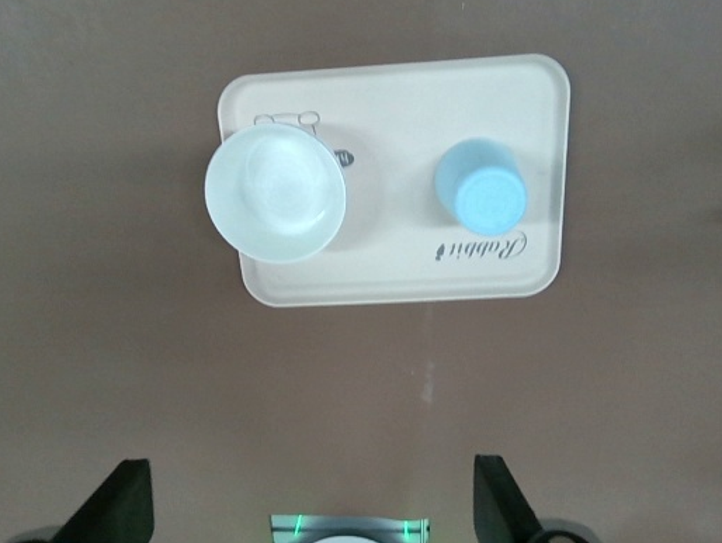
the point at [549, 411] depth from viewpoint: 587 millimeters.
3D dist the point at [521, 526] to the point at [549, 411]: 509 millimeters.
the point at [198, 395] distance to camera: 598 millimeters.
